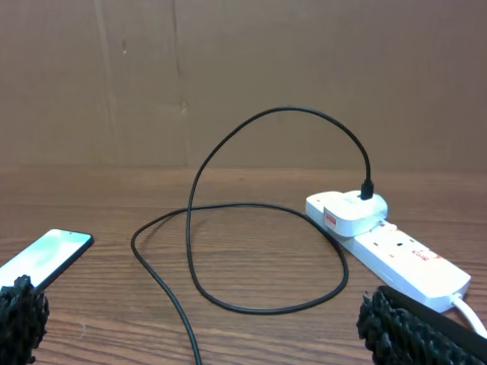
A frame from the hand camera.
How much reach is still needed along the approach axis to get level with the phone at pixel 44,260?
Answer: 9.9 in
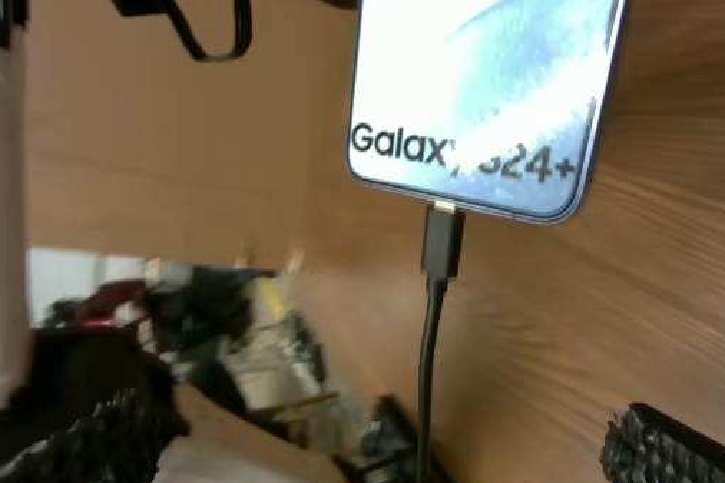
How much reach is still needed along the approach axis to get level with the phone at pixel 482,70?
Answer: 2.0 in
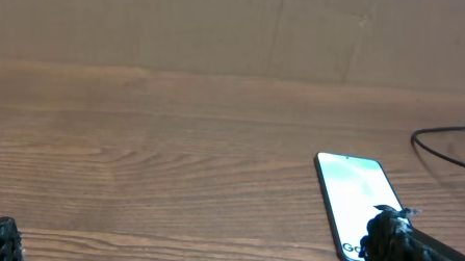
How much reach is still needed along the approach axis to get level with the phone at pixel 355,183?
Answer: 8.9 in
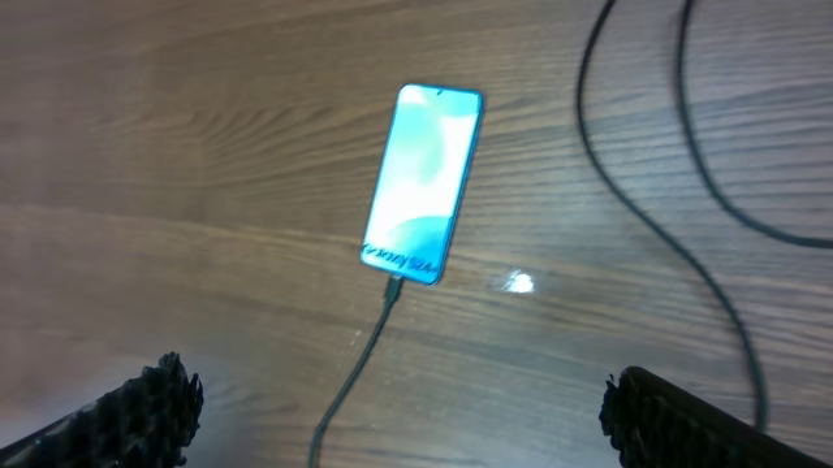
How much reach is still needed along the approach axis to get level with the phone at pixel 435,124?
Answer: 10.8 in
